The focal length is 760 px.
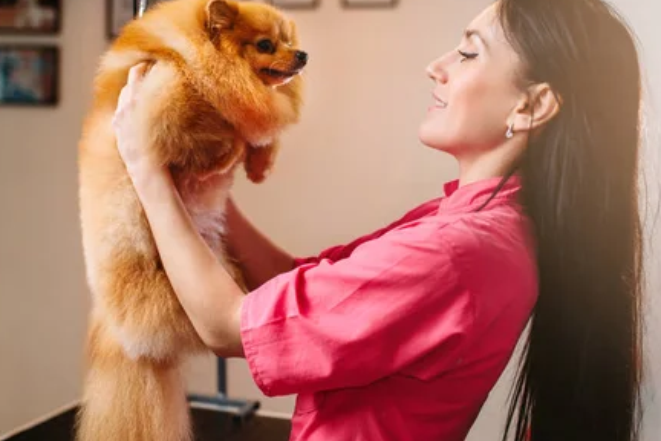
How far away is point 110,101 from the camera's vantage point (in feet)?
3.38

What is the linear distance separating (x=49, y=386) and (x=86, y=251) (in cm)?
219

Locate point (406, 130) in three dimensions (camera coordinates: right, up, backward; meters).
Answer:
(0.26, 0.31, -2.64)

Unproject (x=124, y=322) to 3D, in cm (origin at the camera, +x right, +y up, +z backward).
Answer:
(-27, -14, -100)

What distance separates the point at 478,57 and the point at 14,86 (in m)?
2.37

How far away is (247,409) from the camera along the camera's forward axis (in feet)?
6.17

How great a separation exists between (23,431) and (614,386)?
4.11 ft

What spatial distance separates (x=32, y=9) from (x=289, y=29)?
208 cm

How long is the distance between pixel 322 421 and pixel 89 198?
1.44ft

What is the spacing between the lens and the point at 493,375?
0.99m

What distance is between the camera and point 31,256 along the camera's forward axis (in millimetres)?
2970

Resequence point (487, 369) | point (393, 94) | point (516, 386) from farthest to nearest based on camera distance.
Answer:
point (393, 94) > point (516, 386) > point (487, 369)

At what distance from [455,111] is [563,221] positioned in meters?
0.20

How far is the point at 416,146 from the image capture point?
2624mm

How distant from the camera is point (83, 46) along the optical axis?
2859mm

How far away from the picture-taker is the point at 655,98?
2342 millimetres

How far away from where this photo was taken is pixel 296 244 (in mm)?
2795

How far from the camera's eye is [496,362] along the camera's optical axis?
0.97m

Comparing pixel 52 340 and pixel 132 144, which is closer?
pixel 132 144

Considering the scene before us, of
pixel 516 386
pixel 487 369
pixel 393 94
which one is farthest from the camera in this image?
pixel 393 94

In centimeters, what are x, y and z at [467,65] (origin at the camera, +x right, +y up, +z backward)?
(18, 21, -103)

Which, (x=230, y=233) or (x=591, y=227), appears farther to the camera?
(x=230, y=233)

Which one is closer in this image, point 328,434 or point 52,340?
point 328,434
